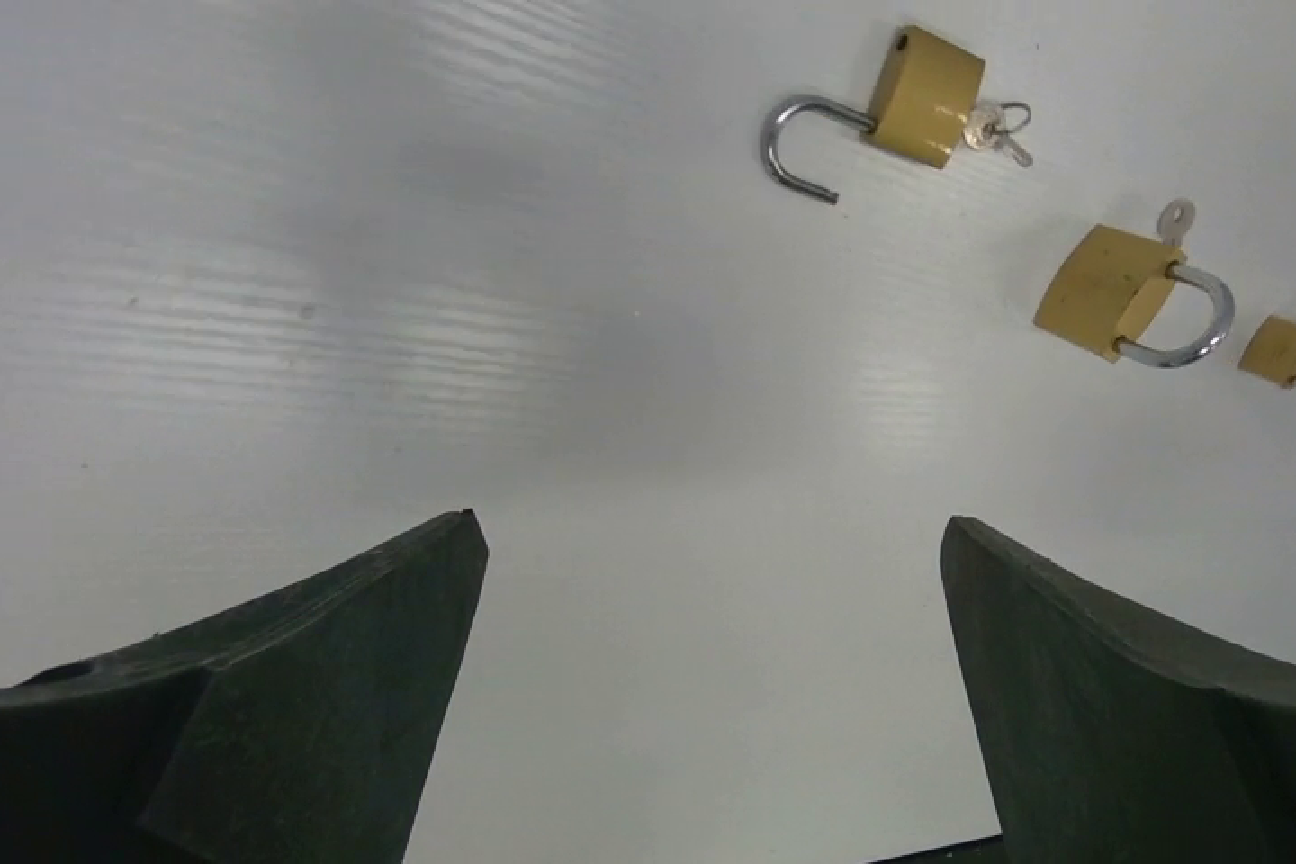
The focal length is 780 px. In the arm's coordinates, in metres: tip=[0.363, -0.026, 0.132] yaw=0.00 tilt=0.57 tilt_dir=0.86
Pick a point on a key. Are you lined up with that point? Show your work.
Key: at (996, 126)
Where the gripper would land: (580, 329)
Error right in the image ≈ 0.155 m
Error up in the image ≈ 0.057 m
Image right, in the arm's axes = (cos(yaw), sin(yaw)) = (cos(0.00), sin(0.00)) = (1.000, 0.000)
Image up, in the arm's axes = (-sin(yaw), cos(yaw)) = (0.000, 1.000)
Move = error right × image right + error up × image up = 0.155 × (1.000, 0.000) + 0.057 × (0.000, 1.000) = (0.155, 0.057) m
Target = tip + move = (0.363, -0.026) + (0.155, 0.057) = (0.518, 0.031) m
Length of the move = √(0.155² + 0.057²) = 0.165 m
Lined up (within 0.02 m)? 0.165 ≥ 0.02, so no
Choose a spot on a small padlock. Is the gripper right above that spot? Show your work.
Small padlock: at (1280, 351)
Where the gripper would land: (580, 329)
Error right in the image ≈ 0.342 m
Error up in the image ≈ -0.052 m
Image right, in the arm's axes = (cos(yaw), sin(yaw)) = (cos(0.00), sin(0.00)) = (1.000, 0.000)
Image up, in the arm's axes = (-sin(yaw), cos(yaw)) = (0.000, 1.000)
Move = error right × image right + error up × image up = 0.342 × (1.000, 0.000) + (-0.052) × (0.000, 1.000) = (0.342, -0.052) m
Target = tip + move = (0.363, -0.026) + (0.342, -0.052) = (0.705, -0.078) m
Length of the move = √(0.342² + (-0.052)²) = 0.346 m
Lined up (within 0.02 m)? 0.346 ≥ 0.02, so no
